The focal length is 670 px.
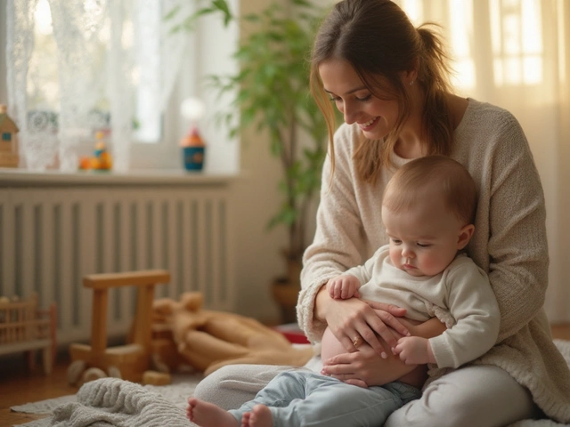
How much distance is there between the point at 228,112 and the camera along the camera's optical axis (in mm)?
2996

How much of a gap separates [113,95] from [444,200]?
5.63ft

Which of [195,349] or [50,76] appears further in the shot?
[50,76]

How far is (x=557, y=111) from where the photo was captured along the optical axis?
8.64 feet

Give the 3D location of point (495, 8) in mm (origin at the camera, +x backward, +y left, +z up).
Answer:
(-2617, -822, 801)

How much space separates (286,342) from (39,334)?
2.62ft

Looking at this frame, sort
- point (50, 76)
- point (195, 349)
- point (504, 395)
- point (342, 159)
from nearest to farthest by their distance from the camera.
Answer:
point (504, 395) < point (342, 159) < point (195, 349) < point (50, 76)

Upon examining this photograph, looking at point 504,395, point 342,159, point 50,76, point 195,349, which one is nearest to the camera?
point 504,395

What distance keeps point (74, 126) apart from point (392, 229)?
1.59m

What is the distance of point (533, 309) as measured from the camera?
4.15 ft

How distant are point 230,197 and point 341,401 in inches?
71.6

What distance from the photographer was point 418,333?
4.03 feet

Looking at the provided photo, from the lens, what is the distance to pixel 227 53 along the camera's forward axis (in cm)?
302

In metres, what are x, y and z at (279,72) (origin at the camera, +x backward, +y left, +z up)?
(-2.73, 0.02, 0.57)

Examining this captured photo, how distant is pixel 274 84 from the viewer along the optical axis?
2877mm

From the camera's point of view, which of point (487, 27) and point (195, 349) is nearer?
point (195, 349)

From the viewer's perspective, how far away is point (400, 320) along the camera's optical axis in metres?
1.25

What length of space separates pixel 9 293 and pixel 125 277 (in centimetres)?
46

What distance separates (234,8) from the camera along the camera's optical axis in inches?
117

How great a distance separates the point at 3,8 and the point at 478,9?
1762 mm

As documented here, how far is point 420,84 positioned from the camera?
4.58 feet

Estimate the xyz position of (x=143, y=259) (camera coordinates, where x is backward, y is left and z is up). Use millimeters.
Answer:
(-2605, 549, -178)

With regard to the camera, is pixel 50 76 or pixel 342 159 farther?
pixel 50 76
